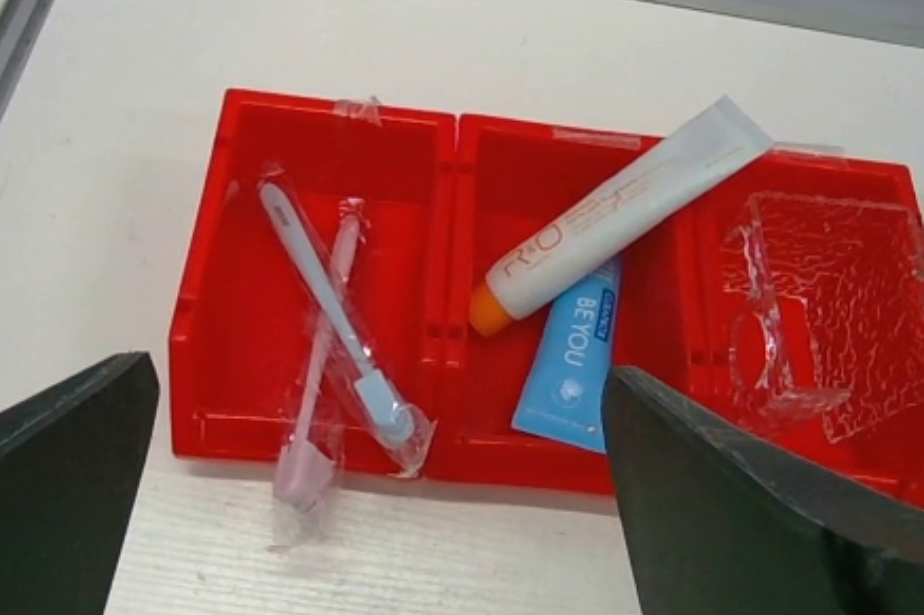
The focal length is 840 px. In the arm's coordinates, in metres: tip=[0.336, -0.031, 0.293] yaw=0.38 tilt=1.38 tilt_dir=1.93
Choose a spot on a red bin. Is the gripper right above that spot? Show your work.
Red bin: pixel (189, 339)
Spot straight below the gripper: (345, 599)
Offset right in the image ≈ -0.074 m
Offset up in the image ≈ 0.095 m
Image right, in the arm's axes = (cos(yaw), sin(yaw)) = (cos(0.38), sin(0.38)) = (0.929, 0.371)
Image up, in the arm's axes = (-sin(yaw), cos(yaw)) = (-0.371, 0.929)
Move = offset right × image right + offset up × image up = -0.074 × (0.929, 0.371) + 0.095 × (-0.371, 0.929) = (-0.104, 0.061) m
Goal = tip + move = (0.336, -0.031) + (-0.104, 0.061) = (0.232, 0.030) m
Distance to move = √((-0.104)² + 0.061²) = 0.121 m
Lined up (within 0.02 m)? 0.121 ≥ 0.02, so no
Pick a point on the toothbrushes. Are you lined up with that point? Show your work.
Toothbrushes: pixel (324, 296)
Spot straight below the gripper: (345, 599)
Offset right in the image ≈ -0.018 m
Offset up in the image ≈ 0.139 m
Image right, in the arm's axes = (cos(yaw), sin(yaw)) = (cos(0.38), sin(0.38)) = (0.929, 0.371)
Image up, in the arm's axes = (-sin(yaw), cos(yaw)) = (-0.371, 0.929)
Move = offset right × image right + offset up × image up = -0.018 × (0.929, 0.371) + 0.139 × (-0.371, 0.929) = (-0.068, 0.122) m
Goal = tip + move = (0.336, -0.031) + (-0.068, 0.122) = (0.268, 0.091) m
Distance to move = √((-0.068)² + 0.122²) = 0.140 m
Lined up (within 0.02 m)? 0.140 ≥ 0.02, so no
